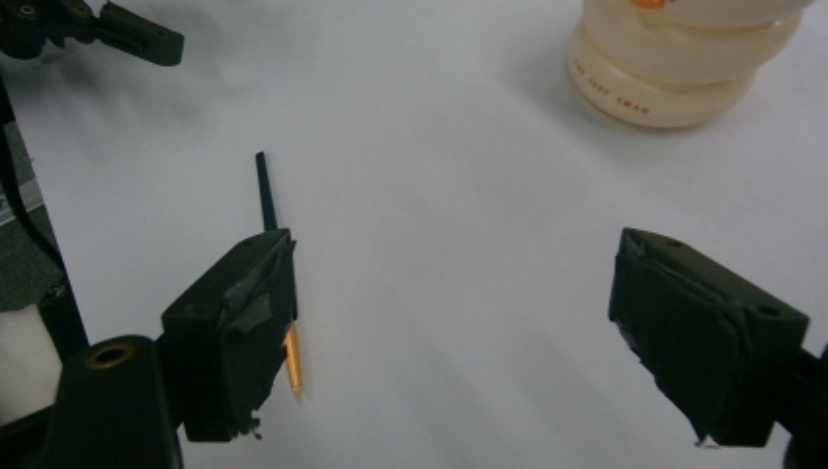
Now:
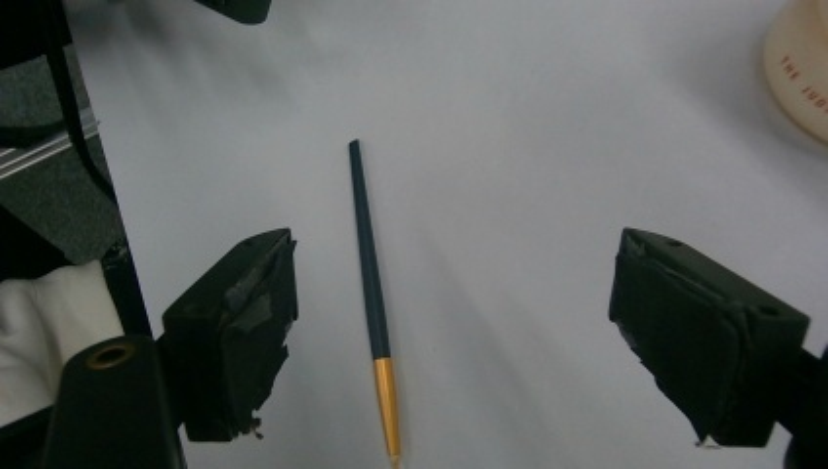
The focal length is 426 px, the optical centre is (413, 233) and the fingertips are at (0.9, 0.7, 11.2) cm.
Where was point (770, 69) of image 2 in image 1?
[571, 67]
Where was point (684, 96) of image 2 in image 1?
[518, 95]
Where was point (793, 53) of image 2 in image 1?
[579, 57]
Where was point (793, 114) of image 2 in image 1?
[593, 101]
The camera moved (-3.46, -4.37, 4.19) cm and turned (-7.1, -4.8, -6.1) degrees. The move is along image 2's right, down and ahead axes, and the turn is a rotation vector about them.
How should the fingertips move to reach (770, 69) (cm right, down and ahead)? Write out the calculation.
Match in image 1: (571, 67)
Lens distortion: small
Corrected for the turn = (571, 67) rotated by (7.1, 4.8, 6.1) degrees = (645, 17)
Shift in x = 645 - 770 = -125 px
Pixels from centre = 645 - 413 = 232 px
Depth = (focal length * move right - pixels from centre * move ahead) / shift = (426 * (-3.46) - 232 * 4.19) / (-125) = (-1473.96 - 972.08) / (-125) = -2446.04 / (-125) = 19.6 cm
Right of the camera: about 16.6 cm
Down from the camera: about -7.6 cm
Offset = (right, down, depth) - fingertips = (16.6, -7.6, 19.6) - (0.9, 0.7, 11.2) = (15.7, -8.3, 8.4) cm
Would the fingertips close on that exact spot? no
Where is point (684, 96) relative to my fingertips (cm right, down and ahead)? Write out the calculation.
Match in image 1: (518, 95)
Lens distortion: small
Corrected for the turn = (518, 95) rotated by (7.1, 4.8, 6.1) degrees = (581, 44)
Shift in x = 581 - 684 = -103 px
Pixels from centre = 581 - 413 = 168 px
Depth = (focal length * move right - pixels from centre * move ahead) / shift = (426 * (-3.46) - 168 * 4.19) / (-103) = (-1473.96 - 703.92) / (-103) = -2177.88 / (-103) = 21.1 cm
Right of the camera: about 13.6 cm
Down from the camera: about -6.9 cm
Offset = (right, down, depth) - fingertips = (13.6, -6.9, 21.1) - (0.9, 0.7, 11.2) = (12.7, -7.6, 9.9) cm
Would the fingertips close on that exact spot? no
